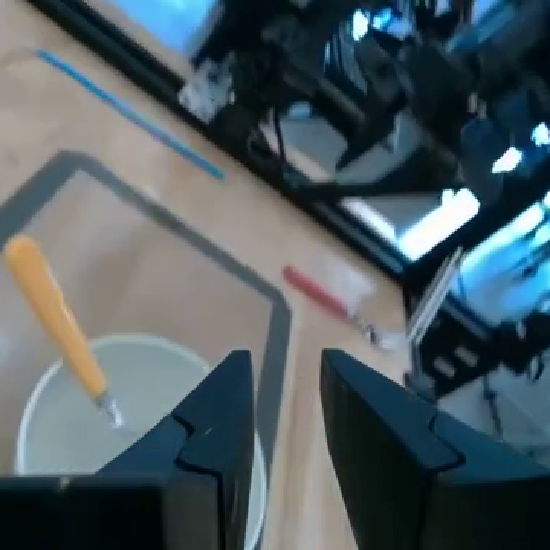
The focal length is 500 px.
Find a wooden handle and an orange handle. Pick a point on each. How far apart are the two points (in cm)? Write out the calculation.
Wooden handle: pixel (25, 260), depth: about 24.2 cm
Orange handle: pixel (297, 277), depth: about 60.3 cm
Gap across the image: about 17.7 cm
Depth gap = 60.3 - 24.2 = 36.1 cm
Straight-line distance = sqrt(gap across the image^2 + depth gap^2) = sqrt(17.7^2 + 36.1^2) = 40.2 cm
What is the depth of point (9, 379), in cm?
32.2
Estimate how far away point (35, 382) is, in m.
0.330
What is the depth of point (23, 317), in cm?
35.5
